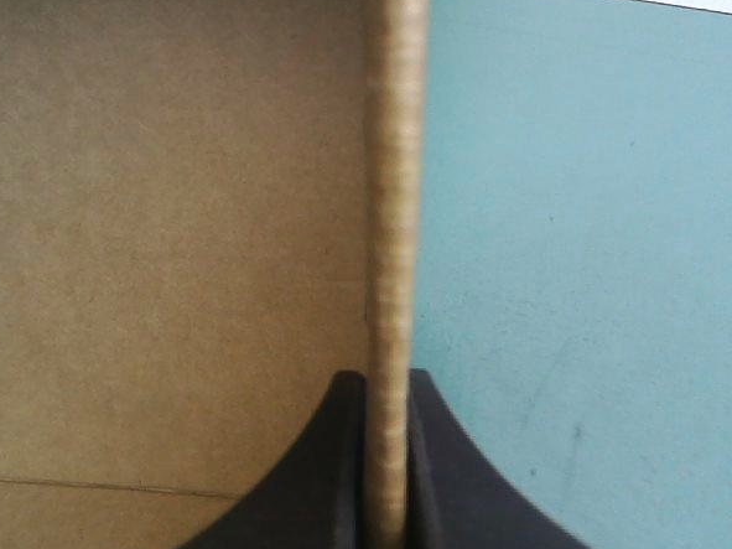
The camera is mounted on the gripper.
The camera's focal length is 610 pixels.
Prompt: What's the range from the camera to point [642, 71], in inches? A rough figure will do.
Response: 18 in

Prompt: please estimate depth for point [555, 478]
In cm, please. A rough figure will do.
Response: 37 cm

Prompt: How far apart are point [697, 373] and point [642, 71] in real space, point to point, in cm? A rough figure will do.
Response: 23 cm

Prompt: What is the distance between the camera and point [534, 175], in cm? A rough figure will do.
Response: 44 cm

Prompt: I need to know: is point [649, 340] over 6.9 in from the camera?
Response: Yes

